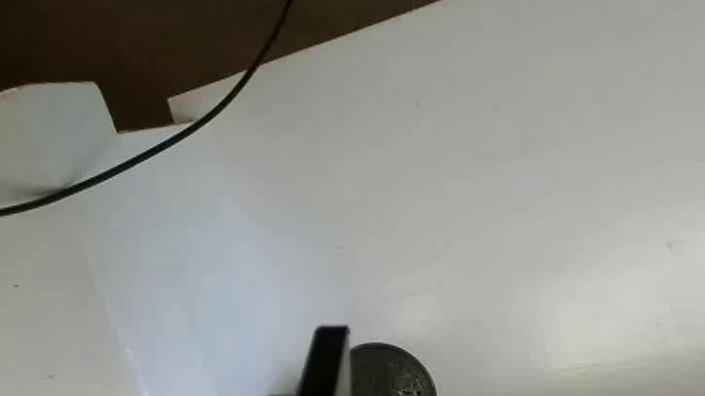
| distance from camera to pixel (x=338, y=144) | 56.4 cm |
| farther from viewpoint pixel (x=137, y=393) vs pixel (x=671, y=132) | pixel (x=137, y=393) |
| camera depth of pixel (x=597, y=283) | 52.5 cm |
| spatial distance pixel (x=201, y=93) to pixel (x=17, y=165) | 15.4 cm |
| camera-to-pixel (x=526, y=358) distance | 55.8 cm |
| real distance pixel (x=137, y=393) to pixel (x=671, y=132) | 47.5 cm |
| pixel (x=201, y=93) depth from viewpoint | 59.0 cm |
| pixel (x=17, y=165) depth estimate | 58.9 cm |
